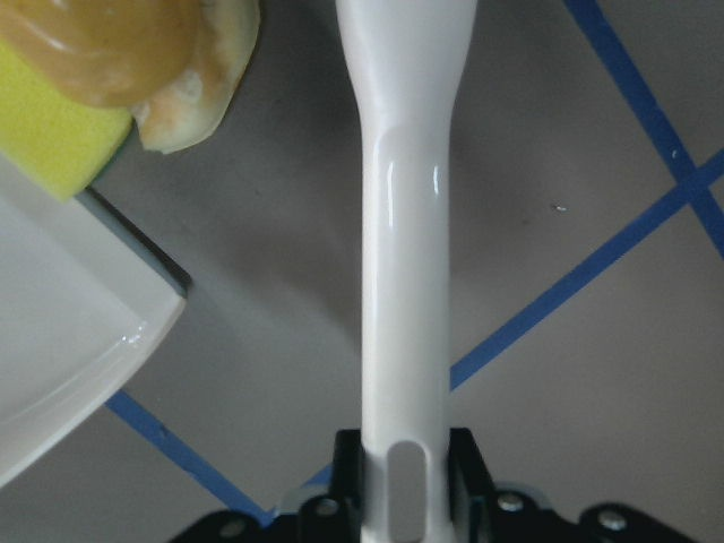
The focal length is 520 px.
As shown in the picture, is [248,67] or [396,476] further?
[248,67]

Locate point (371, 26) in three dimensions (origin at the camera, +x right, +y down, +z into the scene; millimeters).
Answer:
(1, -63, 136)

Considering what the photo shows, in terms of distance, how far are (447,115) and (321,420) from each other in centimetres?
15.8

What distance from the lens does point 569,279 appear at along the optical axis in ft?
0.771

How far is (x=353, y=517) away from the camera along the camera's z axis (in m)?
0.116

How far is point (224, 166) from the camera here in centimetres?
20.6

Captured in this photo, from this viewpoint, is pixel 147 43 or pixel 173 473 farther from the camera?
pixel 173 473

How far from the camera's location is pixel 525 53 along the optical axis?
20.4 cm

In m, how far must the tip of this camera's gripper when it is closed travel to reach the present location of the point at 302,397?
0.091

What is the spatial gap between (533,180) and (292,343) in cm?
12.5

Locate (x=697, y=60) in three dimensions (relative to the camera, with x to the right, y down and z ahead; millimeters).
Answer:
(133, -84, 211)

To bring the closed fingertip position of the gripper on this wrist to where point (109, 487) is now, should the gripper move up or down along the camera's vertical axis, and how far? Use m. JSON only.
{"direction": "down", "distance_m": 0.042}

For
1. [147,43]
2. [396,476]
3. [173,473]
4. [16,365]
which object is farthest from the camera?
[173,473]

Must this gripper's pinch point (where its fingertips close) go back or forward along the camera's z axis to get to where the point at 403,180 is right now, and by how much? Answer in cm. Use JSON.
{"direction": "back", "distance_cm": 2.1}

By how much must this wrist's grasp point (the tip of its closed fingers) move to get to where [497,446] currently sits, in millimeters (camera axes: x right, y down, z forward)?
(53, 29, 100)

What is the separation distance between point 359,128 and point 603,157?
104 mm

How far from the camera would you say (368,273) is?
0.144 m

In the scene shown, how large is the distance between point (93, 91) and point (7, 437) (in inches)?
6.00

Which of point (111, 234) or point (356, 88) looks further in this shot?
point (111, 234)

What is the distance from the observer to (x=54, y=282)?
0.686ft

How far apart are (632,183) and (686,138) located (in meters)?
0.028

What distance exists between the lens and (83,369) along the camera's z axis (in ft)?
0.721

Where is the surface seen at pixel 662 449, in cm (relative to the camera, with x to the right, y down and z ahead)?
(15.1, 9.3, 26.7)

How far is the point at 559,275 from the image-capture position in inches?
9.21

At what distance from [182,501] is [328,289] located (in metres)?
0.128

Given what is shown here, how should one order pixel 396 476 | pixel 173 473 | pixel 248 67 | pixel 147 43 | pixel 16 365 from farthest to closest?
1. pixel 173 473
2. pixel 16 365
3. pixel 248 67
4. pixel 147 43
5. pixel 396 476

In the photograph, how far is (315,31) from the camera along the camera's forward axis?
0.195 meters
